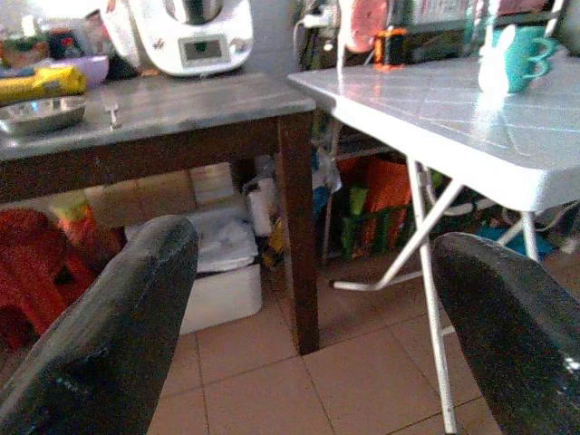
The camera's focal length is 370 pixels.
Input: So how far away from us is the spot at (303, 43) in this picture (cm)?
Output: Roughly 115.5cm from the viewpoint.
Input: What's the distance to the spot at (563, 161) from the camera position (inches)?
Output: Looks like 13.3in.
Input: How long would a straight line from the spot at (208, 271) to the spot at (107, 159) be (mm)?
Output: I get 519mm.
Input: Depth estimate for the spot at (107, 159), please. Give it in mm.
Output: It's roughly 591mm from the lens.
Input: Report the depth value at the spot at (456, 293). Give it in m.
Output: 0.089m or so.
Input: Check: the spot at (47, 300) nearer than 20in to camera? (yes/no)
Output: No
